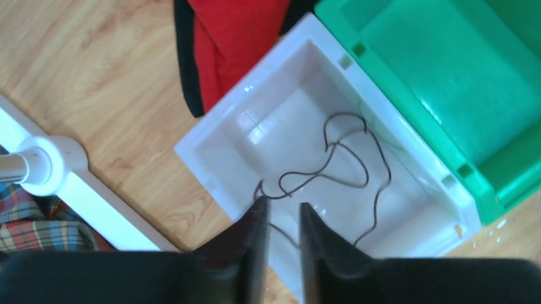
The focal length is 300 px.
> what's the side-to-side gap from the fingers to the shiny metal pole located at [6, 165]
Left: 228 mm.
> How far away from the fingertips is the white bin located at [256, 140]?
Approximately 122 mm.
> 40 mm forward along the gripper axis — would that still leave it short of the shiny metal pole located at [6, 165]?
Yep.
